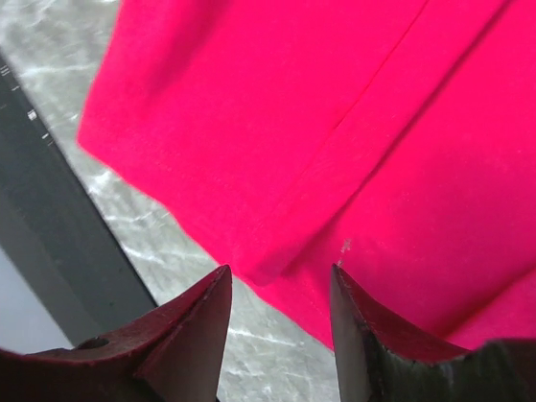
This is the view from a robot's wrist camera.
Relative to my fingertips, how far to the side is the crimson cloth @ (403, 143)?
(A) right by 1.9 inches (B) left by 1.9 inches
A
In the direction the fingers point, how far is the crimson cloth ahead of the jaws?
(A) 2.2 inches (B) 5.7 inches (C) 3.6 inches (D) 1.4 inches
D
